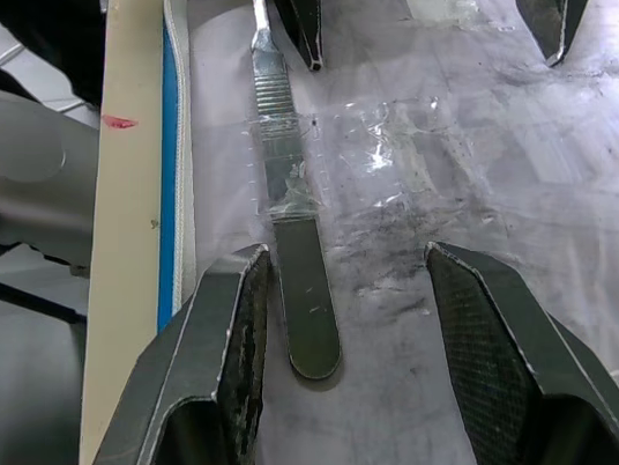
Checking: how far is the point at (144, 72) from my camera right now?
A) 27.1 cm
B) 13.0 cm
B)
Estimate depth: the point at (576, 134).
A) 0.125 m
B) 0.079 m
A)
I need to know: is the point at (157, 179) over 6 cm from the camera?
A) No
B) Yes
B)
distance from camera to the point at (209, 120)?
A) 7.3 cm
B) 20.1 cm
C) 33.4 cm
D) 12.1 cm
D)
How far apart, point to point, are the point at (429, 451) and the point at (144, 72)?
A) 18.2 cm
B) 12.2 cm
B)
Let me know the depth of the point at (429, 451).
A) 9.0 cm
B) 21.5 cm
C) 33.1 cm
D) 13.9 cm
A)
